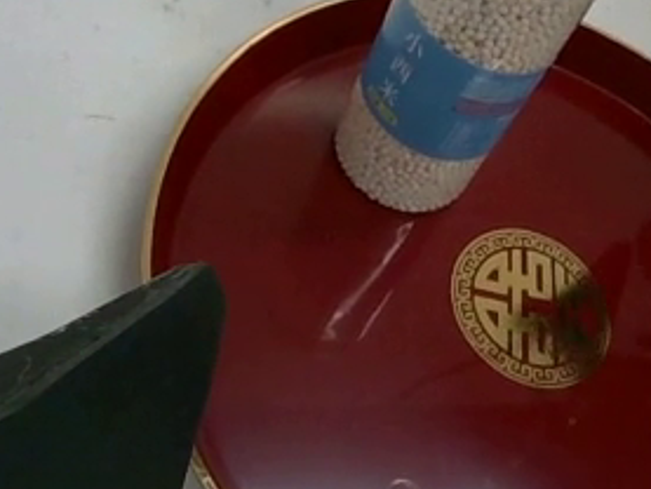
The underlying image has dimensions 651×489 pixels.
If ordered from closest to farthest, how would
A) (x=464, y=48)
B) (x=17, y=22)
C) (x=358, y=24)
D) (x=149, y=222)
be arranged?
(x=464, y=48), (x=149, y=222), (x=17, y=22), (x=358, y=24)

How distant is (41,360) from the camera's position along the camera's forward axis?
0.362ft

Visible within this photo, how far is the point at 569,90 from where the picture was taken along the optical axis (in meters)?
0.430

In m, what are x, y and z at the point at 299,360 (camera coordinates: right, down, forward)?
(-0.008, 0.040, 0.323)

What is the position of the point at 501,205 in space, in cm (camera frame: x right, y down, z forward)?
(7.5, -1.6, 38.3)

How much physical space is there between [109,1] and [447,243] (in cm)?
16.9

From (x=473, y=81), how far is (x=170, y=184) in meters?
0.110

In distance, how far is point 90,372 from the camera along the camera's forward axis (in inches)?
4.40

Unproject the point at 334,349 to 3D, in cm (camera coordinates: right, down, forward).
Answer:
(0.4, 3.6, 32.9)

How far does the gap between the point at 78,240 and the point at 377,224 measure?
0.108 metres

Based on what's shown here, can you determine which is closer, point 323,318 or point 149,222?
point 149,222

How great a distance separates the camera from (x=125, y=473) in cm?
12.2

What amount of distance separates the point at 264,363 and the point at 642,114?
23.6 cm

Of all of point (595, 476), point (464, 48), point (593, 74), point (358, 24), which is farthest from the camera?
point (593, 74)

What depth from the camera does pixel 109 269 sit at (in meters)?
0.325

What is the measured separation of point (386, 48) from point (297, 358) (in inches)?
4.38

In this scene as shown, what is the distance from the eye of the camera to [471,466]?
0.319m

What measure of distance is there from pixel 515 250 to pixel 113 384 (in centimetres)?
27.5

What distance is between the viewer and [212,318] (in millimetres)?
155

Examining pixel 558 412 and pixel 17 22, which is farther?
pixel 17 22

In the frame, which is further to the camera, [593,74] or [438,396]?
[593,74]

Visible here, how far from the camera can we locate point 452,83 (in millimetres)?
299

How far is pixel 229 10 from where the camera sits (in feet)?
1.313
